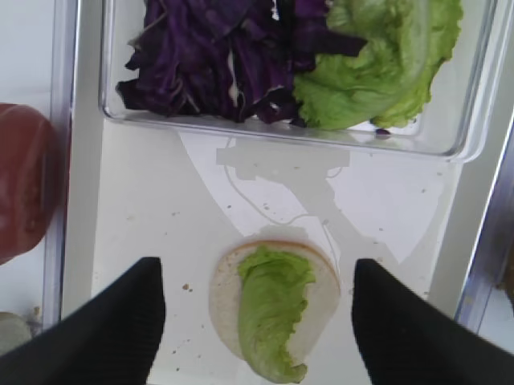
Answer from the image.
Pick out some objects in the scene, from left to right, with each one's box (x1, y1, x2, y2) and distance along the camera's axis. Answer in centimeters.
1. red tomato: [0, 103, 58, 265]; 21.1 cm
2. round bread slice: [0, 312, 31, 356]; 26.6 cm
3. clear plastic container: [100, 0, 514, 161]; 21.2 cm
4. purple cabbage: [117, 0, 365, 124]; 22.3 cm
5. round bread slice: [209, 241, 341, 365]; 25.8 cm
6. green lettuce leaf: [239, 246, 315, 383]; 24.2 cm
7. green lettuce leaf: [295, 0, 429, 129]; 23.2 cm
8. green lettuce leaf: [372, 0, 463, 128]; 21.4 cm

